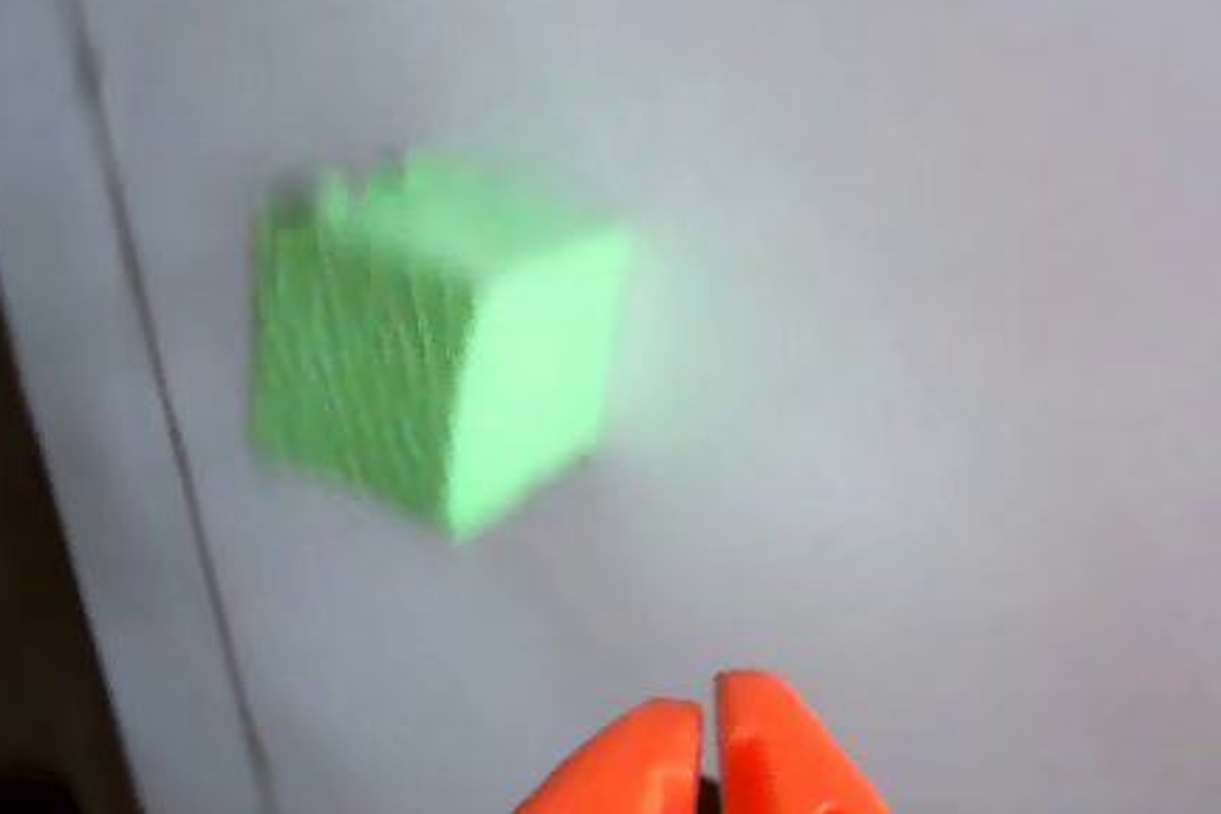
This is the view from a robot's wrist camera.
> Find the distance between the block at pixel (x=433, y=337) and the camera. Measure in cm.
It's 9.5 cm away.
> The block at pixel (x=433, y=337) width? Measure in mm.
43 mm
